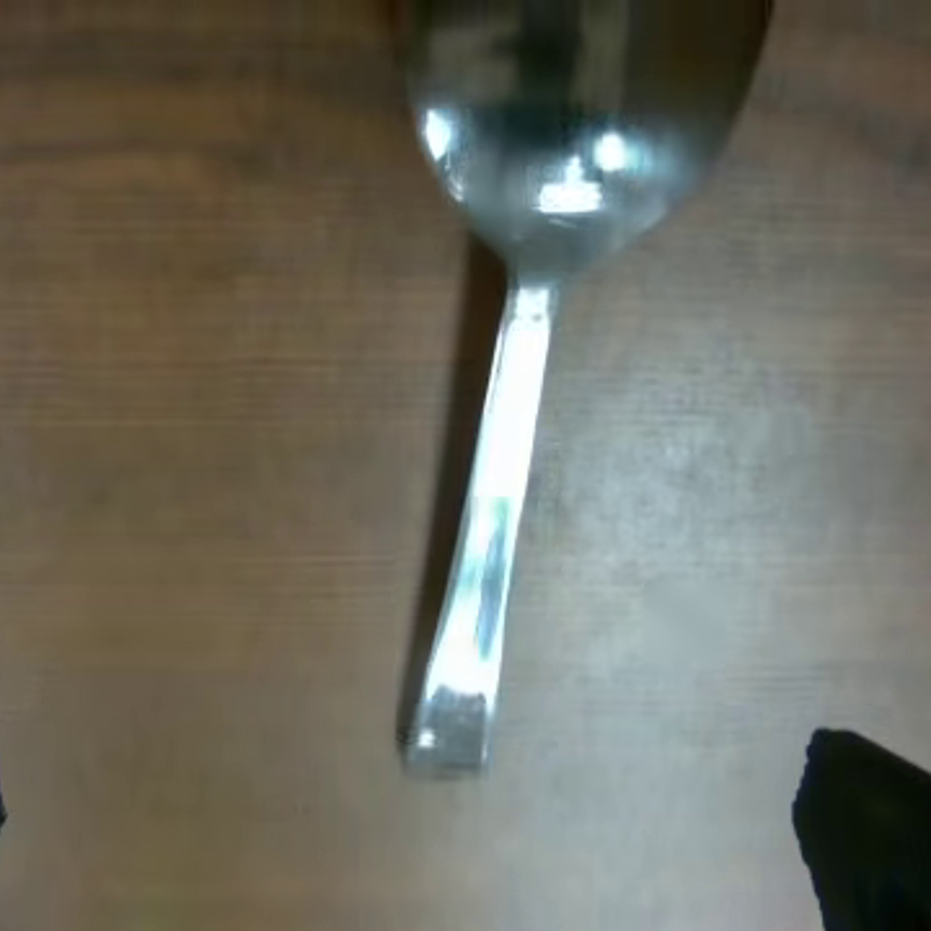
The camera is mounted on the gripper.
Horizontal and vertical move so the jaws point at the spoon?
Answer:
Right by 0.022 m, up by 0.070 m
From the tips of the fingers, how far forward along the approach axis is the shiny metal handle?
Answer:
0.069 m
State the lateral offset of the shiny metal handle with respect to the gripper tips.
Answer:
Right by 0.013 m
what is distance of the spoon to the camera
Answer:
0.098 m
